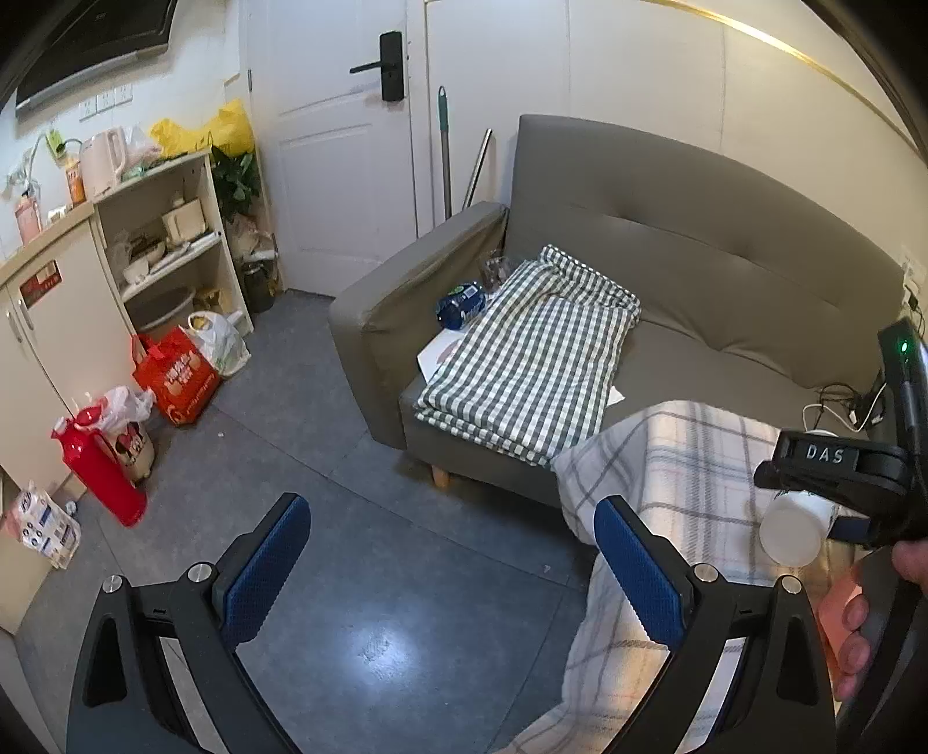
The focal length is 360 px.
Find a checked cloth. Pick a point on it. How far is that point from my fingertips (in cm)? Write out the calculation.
Where the fingertips would meet: at (450, 490), depth ~ 13.1 cm
Checked cloth: at (523, 388), depth ~ 54.5 cm
Forward = object depth - fingertip depth = 54.5 - 13.1 = 41.4 cm
Right of the fingertips ~ 11.2 cm
Down from the fingertips ~ -4.8 cm
Distance = sqrt(forward**2 + right**2 + down**2) = sqrt(41.4**2 + 11.2**2 + (-4.8)**2) = 43.2 cm
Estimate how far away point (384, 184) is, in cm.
101.8
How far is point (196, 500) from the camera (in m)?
0.743
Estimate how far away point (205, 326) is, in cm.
102.4
